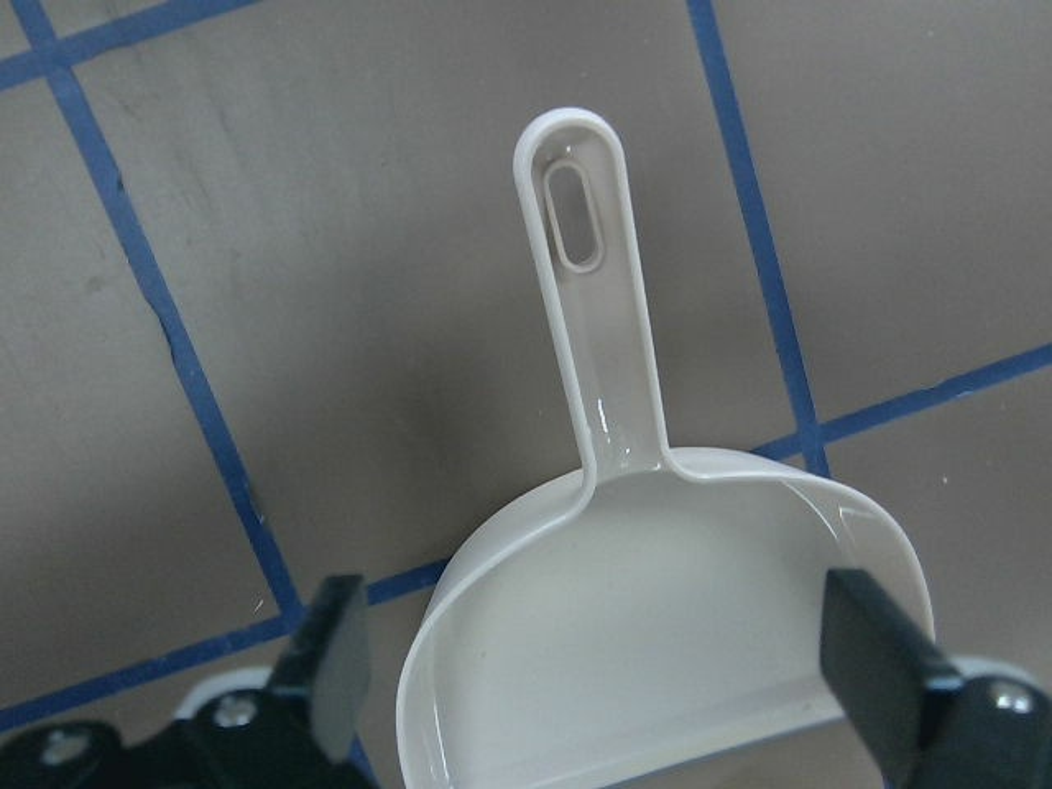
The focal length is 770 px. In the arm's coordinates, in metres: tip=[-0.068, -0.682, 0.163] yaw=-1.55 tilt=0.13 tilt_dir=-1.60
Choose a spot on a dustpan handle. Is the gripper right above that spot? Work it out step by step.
Dustpan handle: at (571, 176)
Where the gripper would land: (523, 400)
Gap right in the picture ~ 0.021 m
Gap up in the picture ~ 0.091 m
Picture right, in the arm's axes = (cos(yaw), sin(yaw)) = (cos(-1.55), sin(-1.55)) = (0.021, -1.000)
Picture up, in the arm's axes = (-sin(yaw), cos(yaw)) = (1.000, 0.021)
Move = gap right * picture right + gap up * picture up = 0.021 * (0.021, -1.000) + 0.091 * (1.000, 0.021) = (0.091, -0.019) m
Goal = tip + move = (-0.068, -0.682) + (0.091, -0.019) = (0.023, -0.701) m
Length of the move = sqrt(0.091**2 + (-0.019)**2) = 0.093 m
Lined up (within 0.02 m)? 0.093 >= 0.02, so no
